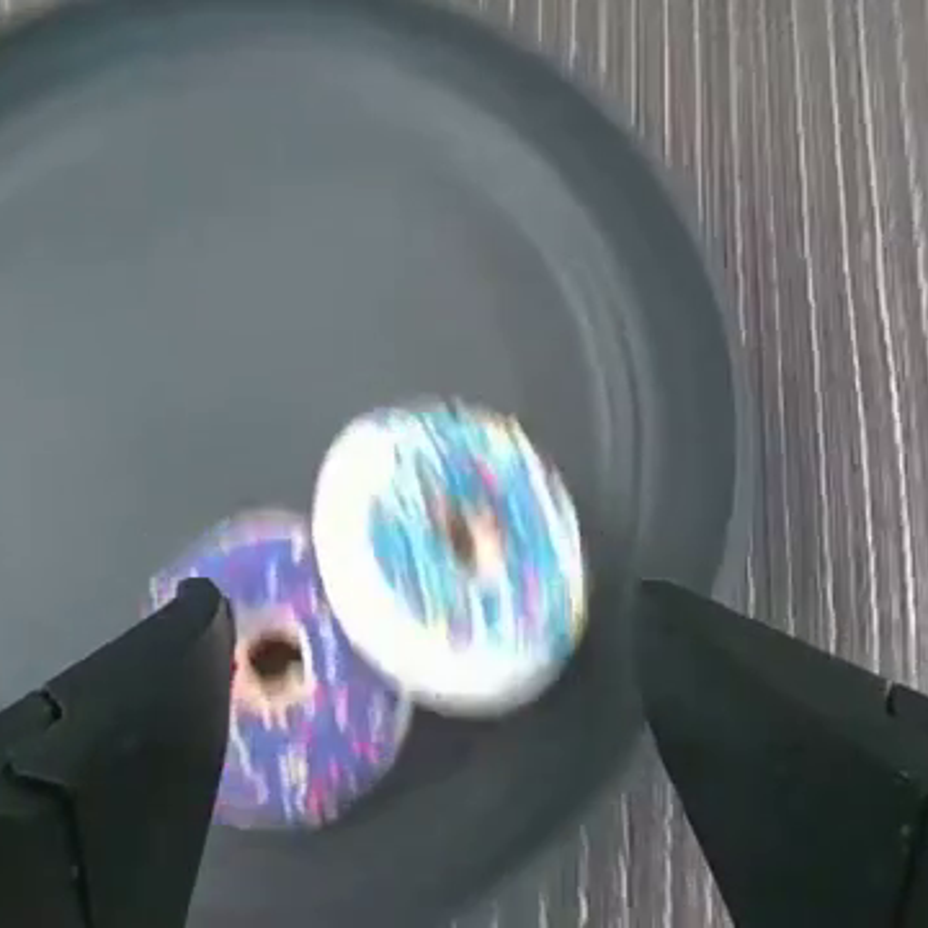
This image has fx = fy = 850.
Q: In a left-to-right mirrored copy of this picture, which half holds the small purple donut at column 320, row 717: right or left?
A: Right
Q: Starting from the middle of the photo, should the arm slide left or right to avoid the small purple donut at column 320, row 717?
A: Right
